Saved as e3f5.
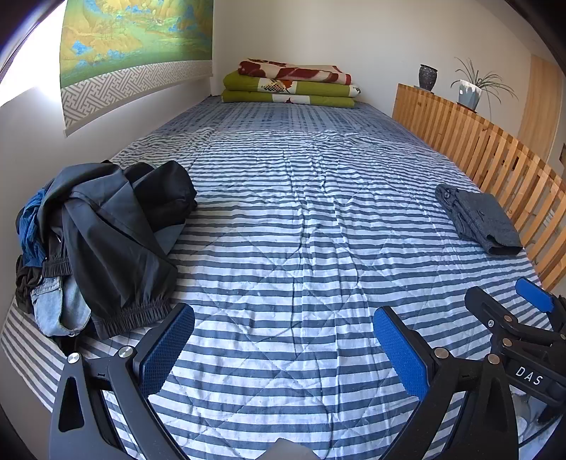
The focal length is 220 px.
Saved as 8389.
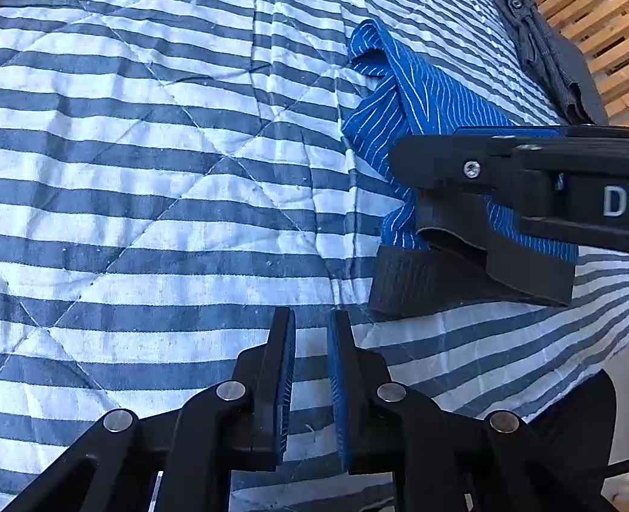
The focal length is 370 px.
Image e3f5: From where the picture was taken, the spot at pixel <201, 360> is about 18.7 cm away.
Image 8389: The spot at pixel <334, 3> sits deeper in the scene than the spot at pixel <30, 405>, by 11.7 cm.
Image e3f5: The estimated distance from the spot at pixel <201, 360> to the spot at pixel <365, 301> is 19.5 cm.
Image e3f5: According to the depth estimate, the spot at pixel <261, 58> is 110.3 cm from the camera.
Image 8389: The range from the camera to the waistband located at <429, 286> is 16.3 cm.
